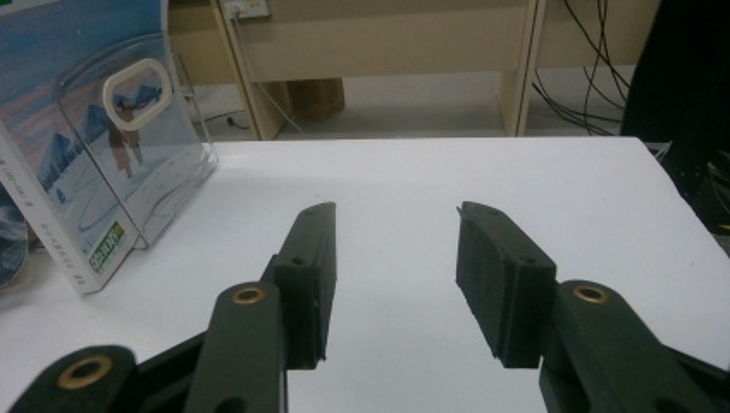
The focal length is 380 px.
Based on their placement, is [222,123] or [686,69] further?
[222,123]

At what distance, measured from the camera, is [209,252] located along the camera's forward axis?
0.314 meters

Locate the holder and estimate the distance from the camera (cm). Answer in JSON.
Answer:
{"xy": [147, 147], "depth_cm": 33.2}

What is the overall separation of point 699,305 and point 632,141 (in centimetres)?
20.8

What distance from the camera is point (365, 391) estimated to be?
0.687 ft

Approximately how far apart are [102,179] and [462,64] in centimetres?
143.5

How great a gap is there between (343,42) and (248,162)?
1.217 metres

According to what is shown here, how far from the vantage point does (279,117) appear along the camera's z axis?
6.335 ft

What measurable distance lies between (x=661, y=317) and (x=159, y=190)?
0.404 m

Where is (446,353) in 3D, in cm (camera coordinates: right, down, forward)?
(4.9, 8.7, 22.2)

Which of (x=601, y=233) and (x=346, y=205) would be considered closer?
(x=601, y=233)

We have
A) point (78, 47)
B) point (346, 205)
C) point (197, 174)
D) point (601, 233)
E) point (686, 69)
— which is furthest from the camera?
point (686, 69)

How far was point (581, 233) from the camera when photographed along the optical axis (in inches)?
11.30

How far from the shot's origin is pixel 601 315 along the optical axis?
0.203 ft

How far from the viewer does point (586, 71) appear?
2016mm

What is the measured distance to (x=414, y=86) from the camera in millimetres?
2288

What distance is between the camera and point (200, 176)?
1.338ft

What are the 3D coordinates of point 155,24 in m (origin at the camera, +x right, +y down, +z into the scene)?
(-0.179, -0.157, 0.319)
